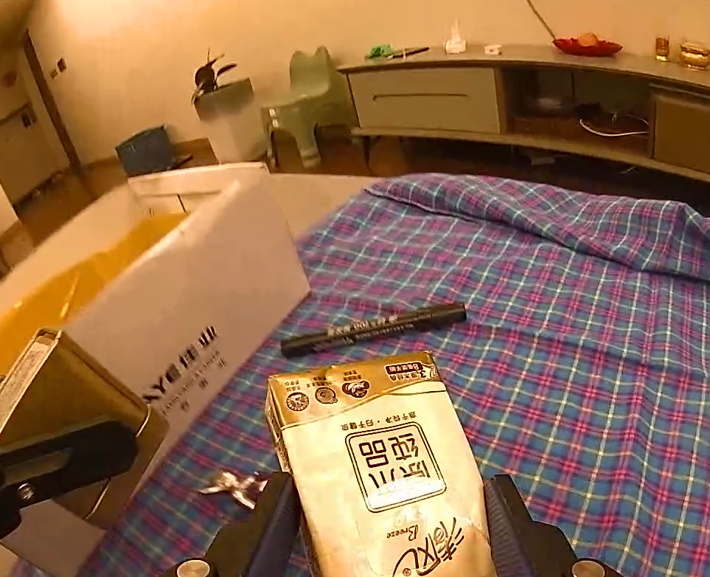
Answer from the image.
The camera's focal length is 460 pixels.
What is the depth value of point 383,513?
approx. 4.0 in
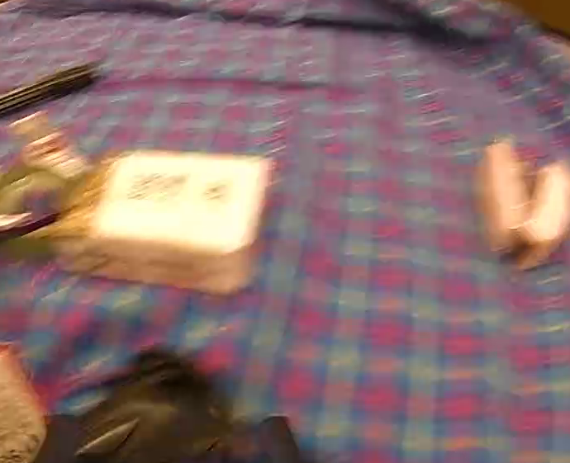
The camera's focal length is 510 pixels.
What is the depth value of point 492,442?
approx. 6.1 in
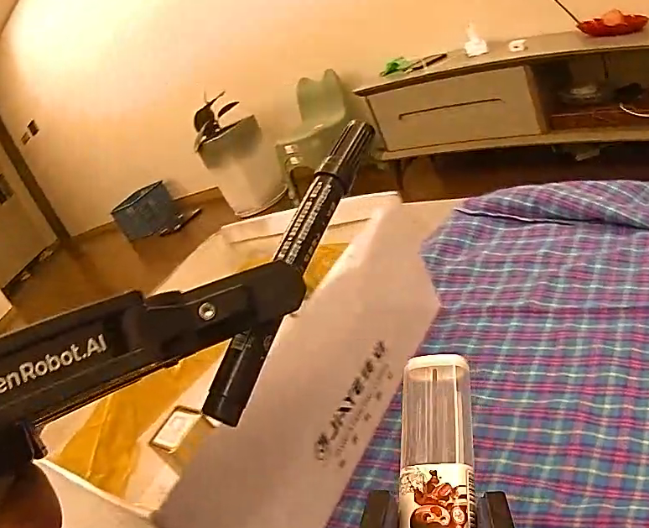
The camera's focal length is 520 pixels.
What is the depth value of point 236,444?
approx. 10.4 in
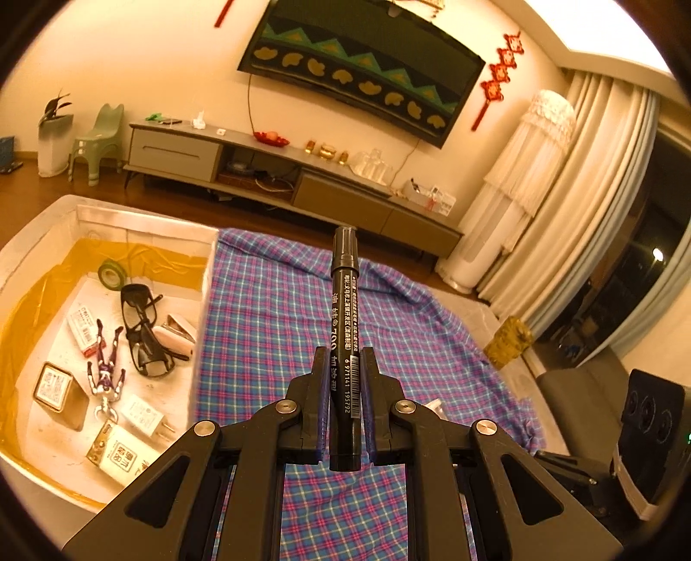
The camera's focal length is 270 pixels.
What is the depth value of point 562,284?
approx. 51.3 in
